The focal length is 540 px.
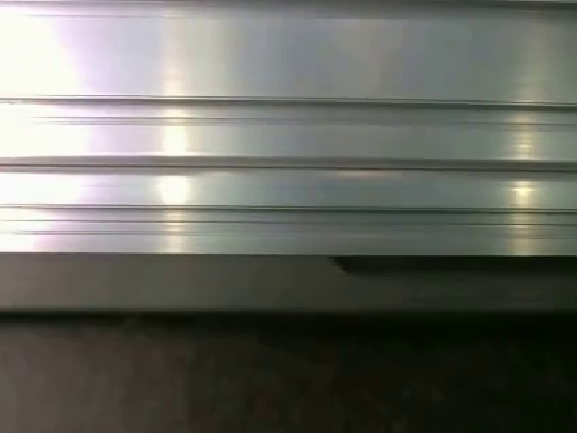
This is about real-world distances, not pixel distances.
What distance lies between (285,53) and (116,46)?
0.213 ft

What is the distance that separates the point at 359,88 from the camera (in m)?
0.21

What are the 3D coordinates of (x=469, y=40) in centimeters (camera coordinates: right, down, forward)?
(7.1, -6.9, 20.6)

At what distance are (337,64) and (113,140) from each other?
0.10m

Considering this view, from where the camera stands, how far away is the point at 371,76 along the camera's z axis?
0.687 feet

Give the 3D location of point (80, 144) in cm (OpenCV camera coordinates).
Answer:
(-8.5, -2.9, 22.8)

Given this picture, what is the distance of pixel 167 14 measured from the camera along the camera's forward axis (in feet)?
0.69

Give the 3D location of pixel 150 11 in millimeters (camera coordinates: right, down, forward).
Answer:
(-52, -78, 210)

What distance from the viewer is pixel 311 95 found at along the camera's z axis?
0.21m

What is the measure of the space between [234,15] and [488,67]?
0.332 ft

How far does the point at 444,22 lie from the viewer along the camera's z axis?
0.673ft

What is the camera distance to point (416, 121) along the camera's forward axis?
8.58 inches

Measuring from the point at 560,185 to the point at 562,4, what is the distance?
2.77 inches

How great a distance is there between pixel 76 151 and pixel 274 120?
83 millimetres

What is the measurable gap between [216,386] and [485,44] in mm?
162

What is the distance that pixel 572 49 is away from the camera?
0.21 m

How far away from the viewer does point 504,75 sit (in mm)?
209

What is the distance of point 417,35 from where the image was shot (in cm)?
20.6
